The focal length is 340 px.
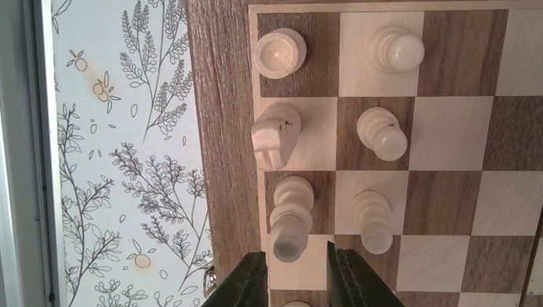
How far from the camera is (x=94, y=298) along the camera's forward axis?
0.208 m

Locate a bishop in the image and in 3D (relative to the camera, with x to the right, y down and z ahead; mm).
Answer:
(289, 225), at (6, 24, 114)

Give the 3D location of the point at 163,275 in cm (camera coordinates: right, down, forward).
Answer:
(-6.1, 6.9, 19.7)

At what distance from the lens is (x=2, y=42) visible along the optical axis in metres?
0.163

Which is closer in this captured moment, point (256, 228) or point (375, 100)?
point (375, 100)

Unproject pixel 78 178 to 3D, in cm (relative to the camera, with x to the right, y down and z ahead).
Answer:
(-10.0, 1.3, 18.3)

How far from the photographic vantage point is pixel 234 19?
0.410ft

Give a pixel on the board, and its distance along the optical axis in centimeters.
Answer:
(222, 99), 13.6 centimeters

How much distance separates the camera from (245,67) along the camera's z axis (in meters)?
0.130

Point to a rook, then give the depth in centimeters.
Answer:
(278, 52), 9.9 centimeters

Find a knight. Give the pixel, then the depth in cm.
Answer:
[275, 135], 10.0 cm

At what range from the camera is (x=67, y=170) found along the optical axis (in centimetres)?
18.2

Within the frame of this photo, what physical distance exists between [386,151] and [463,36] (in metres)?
0.054

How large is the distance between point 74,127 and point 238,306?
148 mm

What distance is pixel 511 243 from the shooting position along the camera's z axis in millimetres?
141

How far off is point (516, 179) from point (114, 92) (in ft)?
0.600

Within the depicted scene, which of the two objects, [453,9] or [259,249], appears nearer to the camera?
[453,9]

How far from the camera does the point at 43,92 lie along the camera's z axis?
17.5 cm

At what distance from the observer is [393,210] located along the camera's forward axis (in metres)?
0.142

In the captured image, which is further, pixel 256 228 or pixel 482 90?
pixel 256 228

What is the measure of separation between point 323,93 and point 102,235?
0.146 meters
